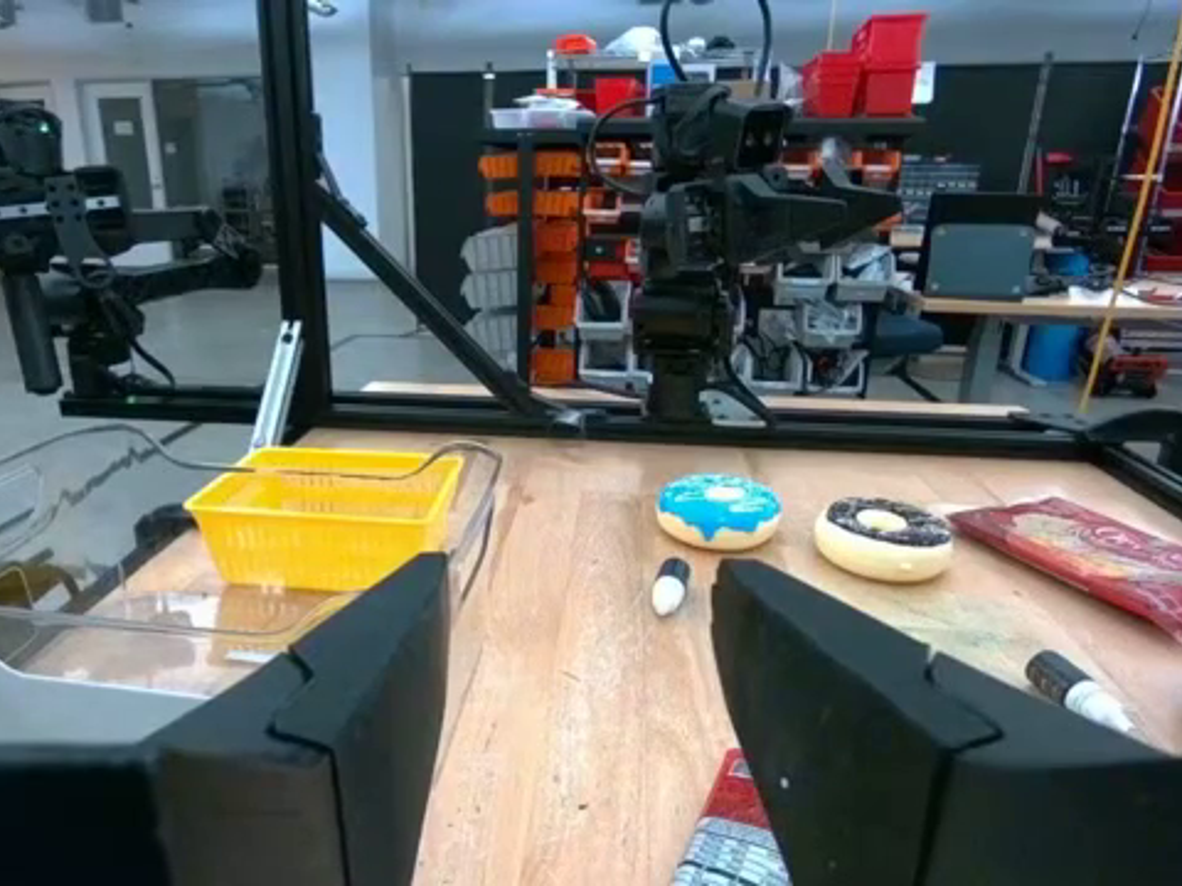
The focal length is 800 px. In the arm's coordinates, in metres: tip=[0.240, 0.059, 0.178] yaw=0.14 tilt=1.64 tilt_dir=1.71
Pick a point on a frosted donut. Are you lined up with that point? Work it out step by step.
Frosted donut: at (720, 513)
Where the gripper would land if it went straight down: below the picture
Gap right in the picture ≈ 0.135 m
Gap up in the picture ≈ 0.399 m
Picture right, in the arm's axes = (cos(yaw), sin(yaw)) = (cos(0.14), sin(0.14)) = (0.990, 0.140)
Picture up, in the arm's axes = (-sin(yaw), cos(yaw)) = (-0.140, 0.990)
Move = gap right · picture right + gap up · picture up = 0.135 · (0.990, 0.140) + 0.399 · (-0.140, 0.990) = (0.078, 0.414) m
New position = tip + move = (0.240, 0.059) + (0.078, 0.414) = (0.318, 0.473) m
Length of the move = √(0.078² + 0.414²) = 0.421 m
Lined up (within 0.02 m)? 0.421 ≥ 0.02, so no
